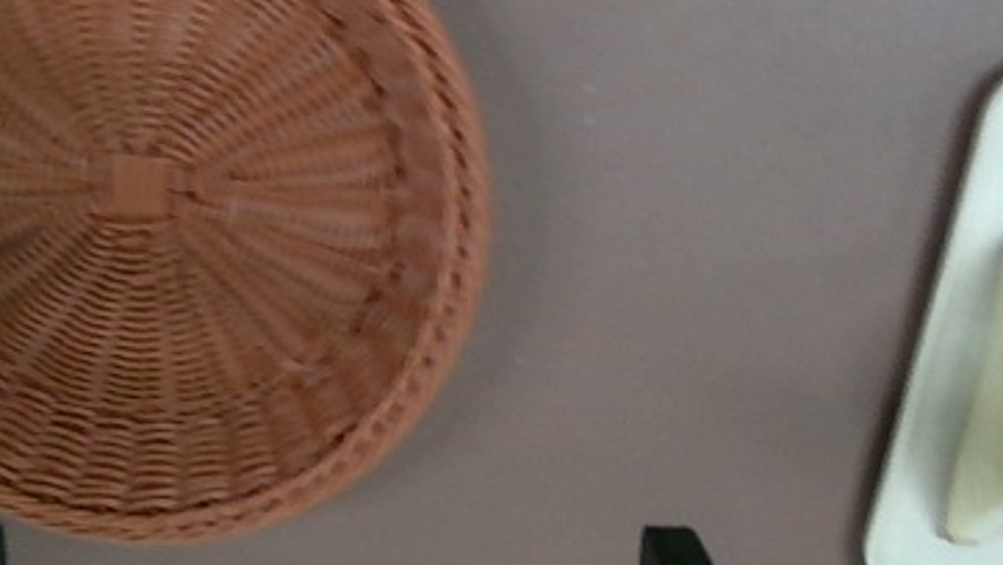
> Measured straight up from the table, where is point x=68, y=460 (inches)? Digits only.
1.4
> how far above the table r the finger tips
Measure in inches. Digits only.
12.6
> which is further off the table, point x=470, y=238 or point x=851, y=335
point x=470, y=238
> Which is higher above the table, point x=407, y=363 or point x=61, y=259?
point x=407, y=363
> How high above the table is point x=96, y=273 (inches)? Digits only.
0.6
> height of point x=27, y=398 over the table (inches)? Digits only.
0.7
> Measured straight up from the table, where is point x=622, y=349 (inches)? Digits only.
0.0
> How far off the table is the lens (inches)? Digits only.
18.5
